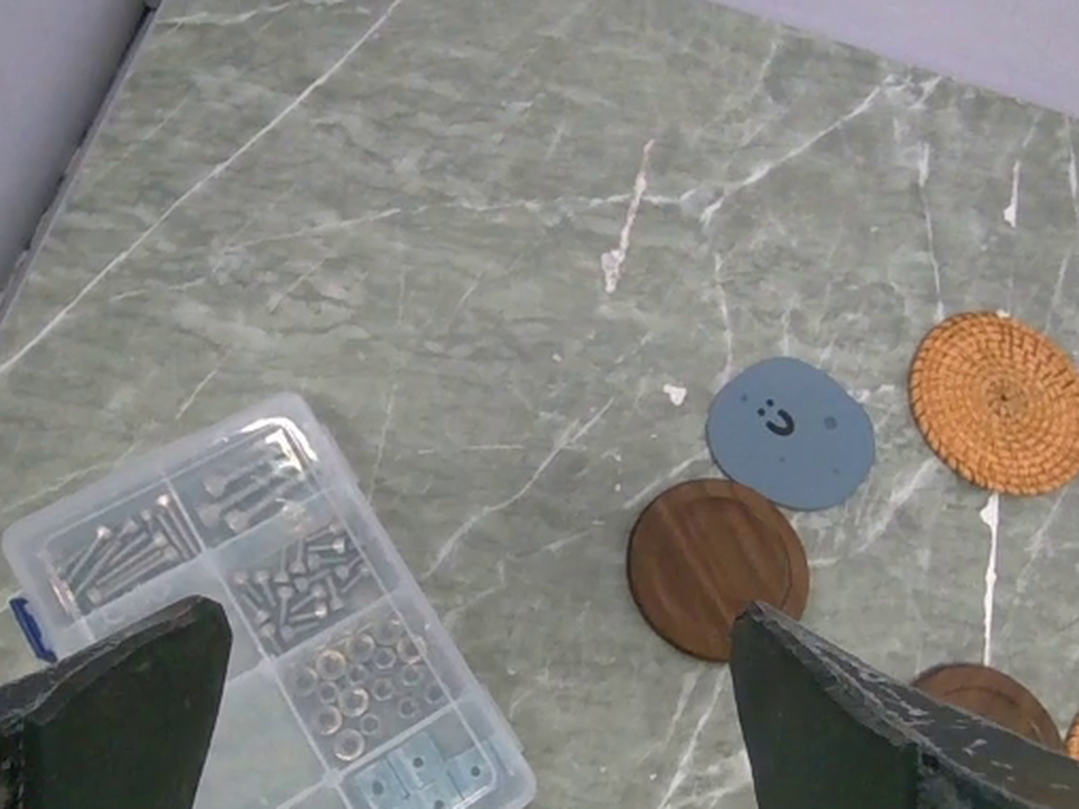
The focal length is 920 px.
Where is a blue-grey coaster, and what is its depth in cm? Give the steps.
Location: (793, 438)
Opposite edges: (718, 392), (867, 474)
Apparent size = sqrt((867 - 718)^2 + (474 - 392)^2) = 170 px
Actual size ≈ 8.8 cm
Distance = focal length * actual size / apparent size = 920 * 8.8 / 170 = 47.6 cm
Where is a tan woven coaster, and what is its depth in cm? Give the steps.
Location: (999, 393)
Opposite edges: (930, 333), (1074, 477)
Apparent size = sqrt((1074 - 930)^2 + (477 - 333)^2) = 204 px
Actual size ≈ 10.8 cm
Distance = focal length * actual size / apparent size = 920 * 10.8 / 204 = 48.7 cm
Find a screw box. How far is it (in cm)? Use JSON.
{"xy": [366, 771], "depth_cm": 35.6}
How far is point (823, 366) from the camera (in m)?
0.491
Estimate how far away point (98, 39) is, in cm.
48.6
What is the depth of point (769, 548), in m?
0.447
